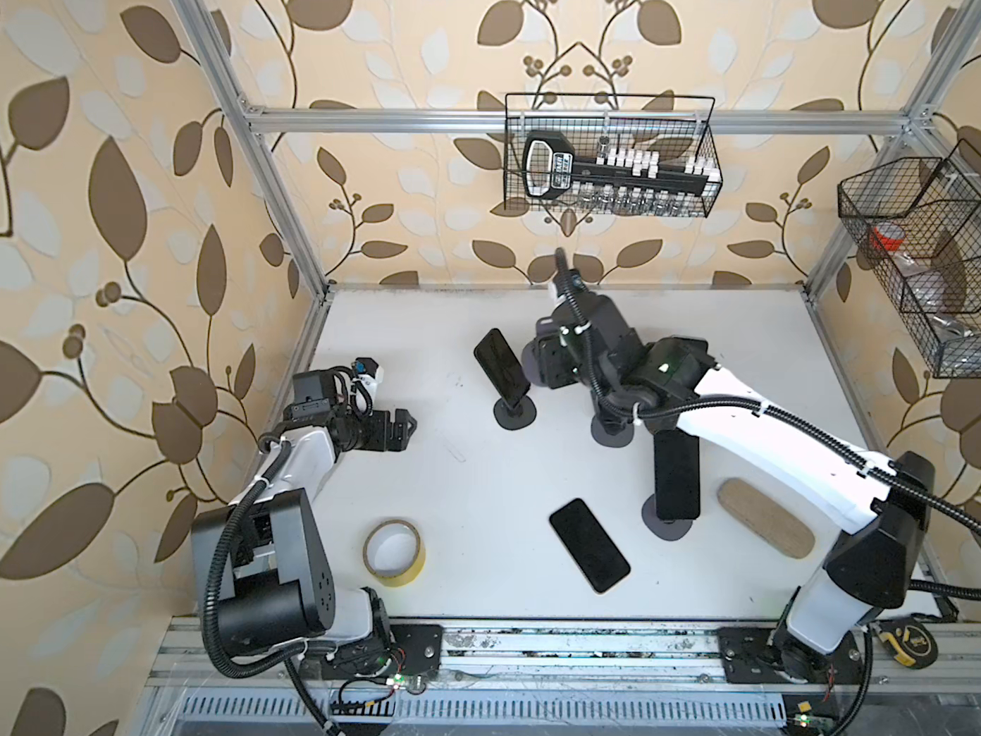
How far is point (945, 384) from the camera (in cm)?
87.8
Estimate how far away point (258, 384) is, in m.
1.006
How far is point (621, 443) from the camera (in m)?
0.973
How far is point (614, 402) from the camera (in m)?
0.545
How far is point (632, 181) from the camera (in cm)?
84.7
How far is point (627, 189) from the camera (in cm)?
88.3
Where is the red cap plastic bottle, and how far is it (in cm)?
(889, 236), 89.1 cm
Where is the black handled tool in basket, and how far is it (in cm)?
(552, 168), 85.8 cm
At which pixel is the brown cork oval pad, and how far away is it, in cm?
(748, 509), 85.4 cm
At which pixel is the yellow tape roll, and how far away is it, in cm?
(397, 581), 82.6 cm
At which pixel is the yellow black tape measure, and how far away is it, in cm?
(912, 645), 73.7 cm
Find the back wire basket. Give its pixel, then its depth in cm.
(633, 155), 82.5 cm
